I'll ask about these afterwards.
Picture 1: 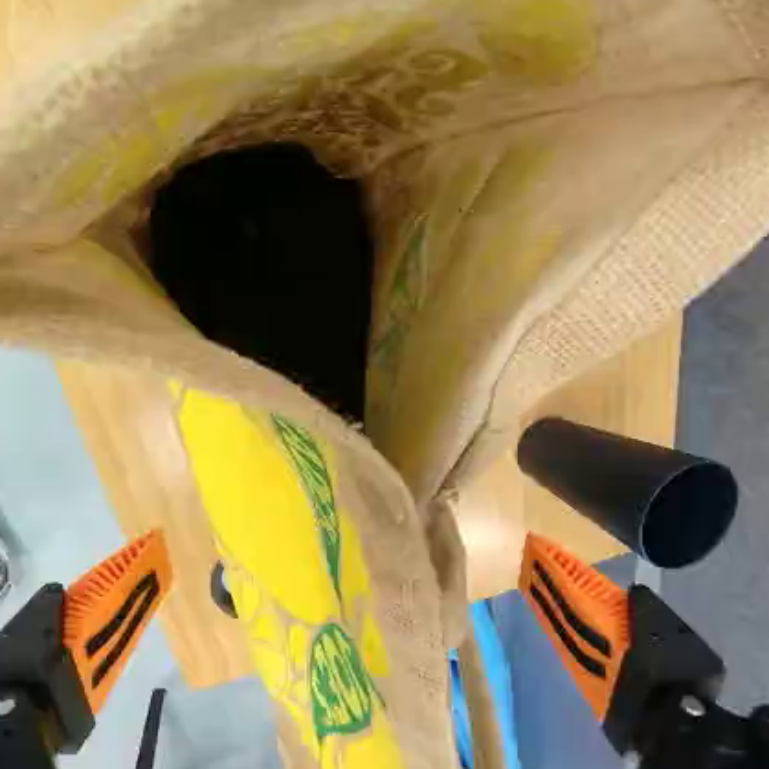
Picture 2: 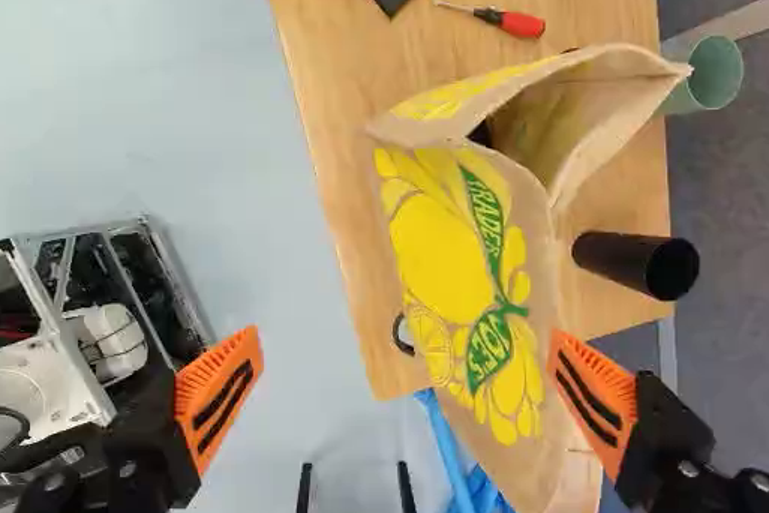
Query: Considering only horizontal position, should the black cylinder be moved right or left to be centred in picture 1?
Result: left
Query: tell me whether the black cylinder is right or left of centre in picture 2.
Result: right
